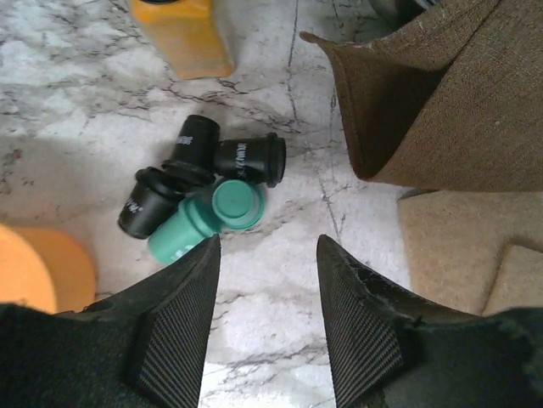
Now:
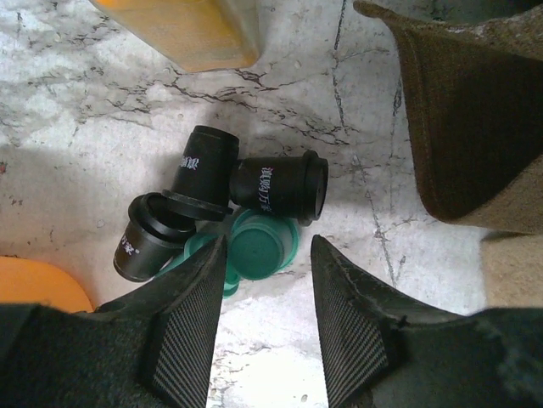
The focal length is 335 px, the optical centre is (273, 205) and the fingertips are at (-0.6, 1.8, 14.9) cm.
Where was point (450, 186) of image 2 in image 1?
[373, 160]
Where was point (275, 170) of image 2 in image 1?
[248, 145]
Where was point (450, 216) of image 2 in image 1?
[372, 177]
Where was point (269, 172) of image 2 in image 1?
[244, 146]
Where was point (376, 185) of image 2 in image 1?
[321, 162]
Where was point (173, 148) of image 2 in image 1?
[167, 136]
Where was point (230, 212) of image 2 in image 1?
[213, 181]
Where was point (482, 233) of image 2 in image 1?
[397, 195]
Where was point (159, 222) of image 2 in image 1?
[160, 183]
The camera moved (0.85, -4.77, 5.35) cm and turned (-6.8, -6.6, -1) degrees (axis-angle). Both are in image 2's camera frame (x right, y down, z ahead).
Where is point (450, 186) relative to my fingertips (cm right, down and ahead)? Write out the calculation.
Match in image 1: (373, 160)
Lens distortion: small
With the camera's turn undone = (373, 160) rotated by (6.8, 6.6, 1) degrees = (421, 118)
Shift in y = 118 - 186 = -68 px
Pixels from centre = 118 - 205 = -87 px
Depth = (focal length × move down - pixels from centre × move ahead) / shift = (335 × (-4.77) - (-87) × 5.35) / (-68) = (-1597.95 - (-465.45)) / (-68) = -1132.5 / (-68) = 16.7 cm
Right of the camera = (x - centre x) × depth / focal length = (450 - 273) × 16.7 / 335 = 8.8 cm
Down from the camera = (y - centre y) × depth / focal length = (186 - 205) × 16.7 / 335 = -0.9 cm
Offset = (right, down, depth) - fingertips = (8.8, -0.9, 16.7) - (-0.6, 1.8, 14.9) = (9.4, -2.7, 1.8) cm
Between the fingers? no
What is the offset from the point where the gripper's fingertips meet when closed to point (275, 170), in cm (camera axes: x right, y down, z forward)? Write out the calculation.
Match in image 1: (248, 145)
Lens distortion: small
With the camera's turn undone = (248, 145) rotated by (6.8, 6.6, 1) degrees = (288, 103)
Shift in y = 103 - 170 = -67 px
Pixels from centre = 103 - 205 = -102 px
Depth = (focal length × move down - pixels from centre × move ahead) / shift = (335 × (-4.77) - (-102) × 5.35) / (-67) = (-1597.95 - (-545.7)) / (-67) = -1052.25 / (-67) = 15.7 cm
Right of the camera = (x - centre x) × depth / focal length = (275 - 273) × 15.7 / 335 = 0.1 cm
Down from the camera = (y - centre y) × depth / focal length = (170 - 205) × 15.7 / 335 = -1.6 cm
Offset = (right, down, depth) - fingertips = (0.1, -1.6, 15.7) - (-0.6, 1.8, 14.9) = (0.7, -3.4, 0.8) cm
Between the fingers? no
